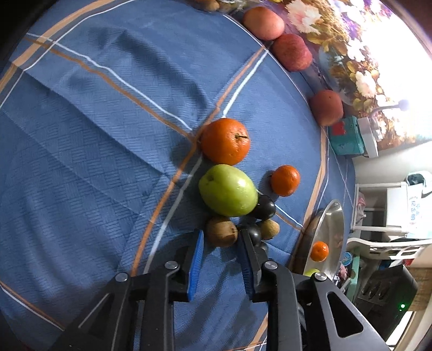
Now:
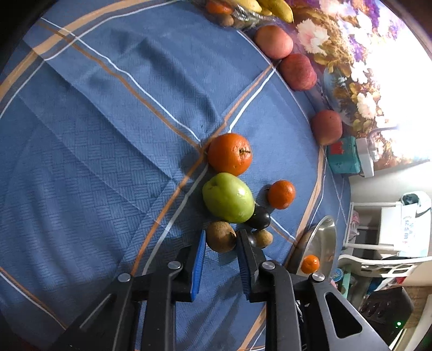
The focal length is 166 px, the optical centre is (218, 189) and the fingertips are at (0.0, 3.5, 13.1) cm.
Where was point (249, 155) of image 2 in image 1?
[246, 140]
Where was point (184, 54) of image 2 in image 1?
[167, 42]
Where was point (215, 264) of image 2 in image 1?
[218, 261]
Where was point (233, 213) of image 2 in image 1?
[234, 207]
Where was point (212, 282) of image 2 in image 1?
[216, 279]
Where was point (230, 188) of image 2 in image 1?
[228, 181]
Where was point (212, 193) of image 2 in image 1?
[209, 189]
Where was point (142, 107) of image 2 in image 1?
[125, 100]
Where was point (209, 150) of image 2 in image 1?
[202, 138]
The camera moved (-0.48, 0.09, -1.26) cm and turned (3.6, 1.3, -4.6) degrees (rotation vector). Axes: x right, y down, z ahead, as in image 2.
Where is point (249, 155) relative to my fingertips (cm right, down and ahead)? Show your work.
Same point in image 1: (246, 140)
Lens distortion: small
Corrected for the turn = (246, 140) rotated by (-3.6, -1.3, 4.6) degrees = (245, 153)
Disparity in x = 245 - 249 = -4 px, too small to triangulate
Estimated depth ≈ 14.1 cm
Right of the camera = (x - centre x) · depth / focal length = (249 - 218) · 14.1 / 166 = 2.6 cm
Down from the camera = (y - centre y) · depth / focal length = (155 - 189) · 14.1 / 166 = -2.9 cm
Offset = (right, down, depth) - fingertips = (2.6, -2.9, 14.1) - (0.0, 3.5, 13.1) = (2.6, -6.4, 1.0) cm
Between the fingers? no
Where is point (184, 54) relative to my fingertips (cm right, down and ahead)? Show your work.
Same point in image 1: (167, 42)
Lens distortion: too large to triangulate
Estimated depth ≈ 13.1 cm
Right of the camera ≈ -3.7 cm
Down from the camera ≈ -14.6 cm
Offset = (right, down, depth) - fingertips = (-3.7, -14.6, 13.1) - (0.0, 3.5, 13.1) = (-3.7, -18.1, 0.0) cm
Between the fingers? no
